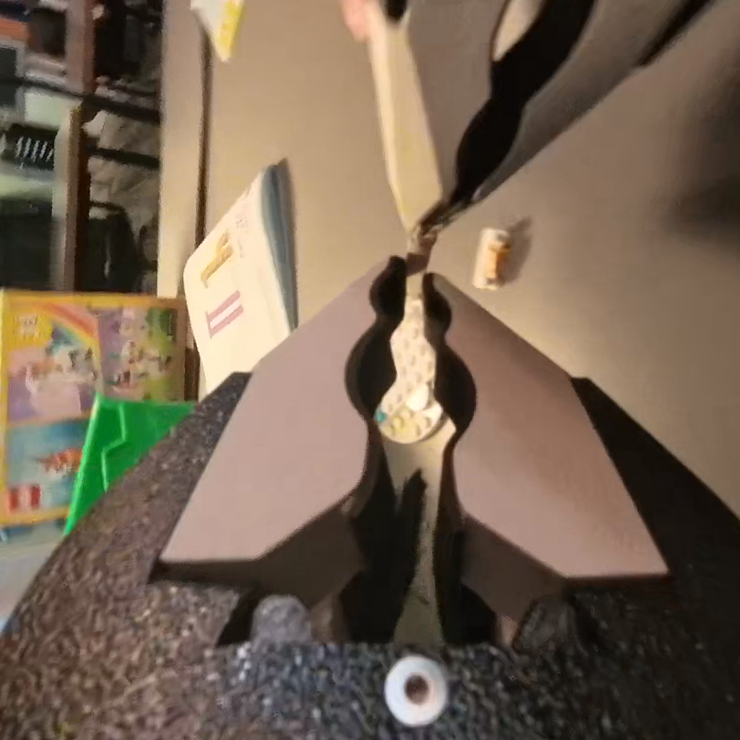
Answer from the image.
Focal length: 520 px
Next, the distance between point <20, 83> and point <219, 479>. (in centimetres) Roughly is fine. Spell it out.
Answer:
Two hundred nineteen centimetres.
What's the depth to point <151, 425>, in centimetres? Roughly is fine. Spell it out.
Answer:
Twenty-eight centimetres.
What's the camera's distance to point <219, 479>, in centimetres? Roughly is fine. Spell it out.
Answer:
Eight centimetres.
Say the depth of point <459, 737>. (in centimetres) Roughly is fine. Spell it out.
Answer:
Five centimetres.
